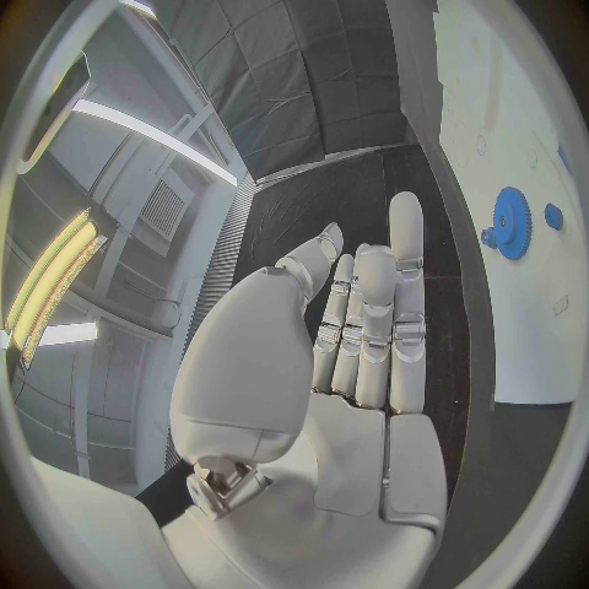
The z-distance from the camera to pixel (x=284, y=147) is 1.008 m.
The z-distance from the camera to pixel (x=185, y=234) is 1.378 m.
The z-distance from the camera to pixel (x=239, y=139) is 0.981 m.
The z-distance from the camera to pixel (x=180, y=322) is 1.151 m.
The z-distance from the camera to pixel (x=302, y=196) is 0.968 m.
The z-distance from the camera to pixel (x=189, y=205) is 1.423 m.
